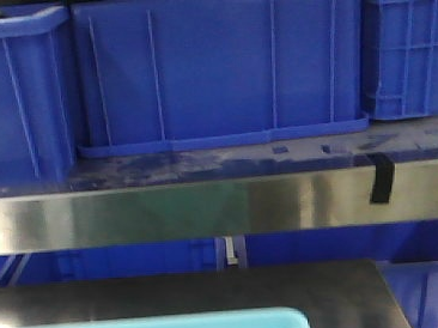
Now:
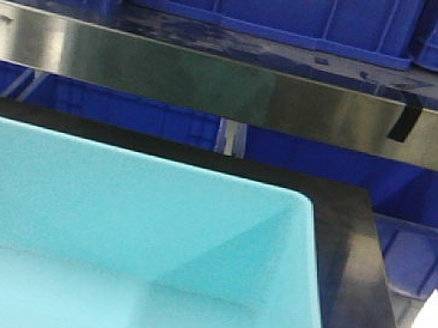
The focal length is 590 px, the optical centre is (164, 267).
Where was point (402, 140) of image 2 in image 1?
[387, 201]
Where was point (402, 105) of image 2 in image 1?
[372, 170]
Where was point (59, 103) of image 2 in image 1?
[57, 258]
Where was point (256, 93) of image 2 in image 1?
[224, 206]
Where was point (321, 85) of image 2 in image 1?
[284, 178]
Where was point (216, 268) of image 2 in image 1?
out of view
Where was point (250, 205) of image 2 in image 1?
out of view
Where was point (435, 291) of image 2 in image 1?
out of view
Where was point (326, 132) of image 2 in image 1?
[307, 219]
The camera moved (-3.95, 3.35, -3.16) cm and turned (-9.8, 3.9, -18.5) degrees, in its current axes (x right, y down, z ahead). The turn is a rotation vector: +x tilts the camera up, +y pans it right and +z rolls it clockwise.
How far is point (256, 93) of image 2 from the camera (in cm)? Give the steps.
Match in image 1: (224, 206)
Lens distortion: small
With the camera's turn undone = (224, 206) rotated by (9.8, -3.9, 18.5) degrees = (219, 120)
Disparity in x = 219 − 256 = -37 px
Pixels from centre = 219 − 164 = 55 px
Depth = (focal length × move right − pixels from centre × move ahead) / disparity = (590 × (-3.95) − 55 × (-3.16)) / (-37) = (-2330.5 − (-173.8)) / (-37) = -2156.7 / (-37) = 58.3 cm
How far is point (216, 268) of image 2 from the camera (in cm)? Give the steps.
Match in image 1: out of view, so can't triangulate
Estimated depth ≈ 43.7 cm
